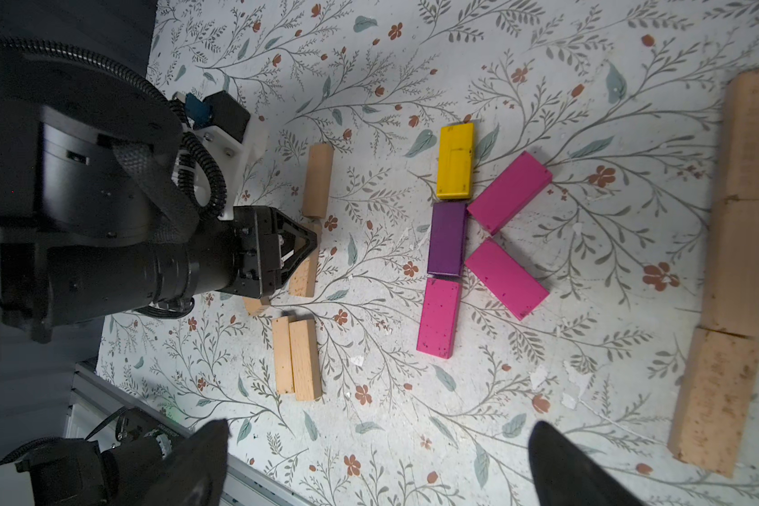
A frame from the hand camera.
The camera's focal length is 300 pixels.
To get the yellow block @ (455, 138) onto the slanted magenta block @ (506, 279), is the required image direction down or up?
down
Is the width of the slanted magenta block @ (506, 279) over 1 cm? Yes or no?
yes
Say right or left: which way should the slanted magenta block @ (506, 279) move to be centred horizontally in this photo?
left
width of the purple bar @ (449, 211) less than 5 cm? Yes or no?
yes
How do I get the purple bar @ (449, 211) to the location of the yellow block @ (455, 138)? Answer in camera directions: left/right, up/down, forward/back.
0.6 cm to the right, 6.0 cm up, 0.4 cm forward
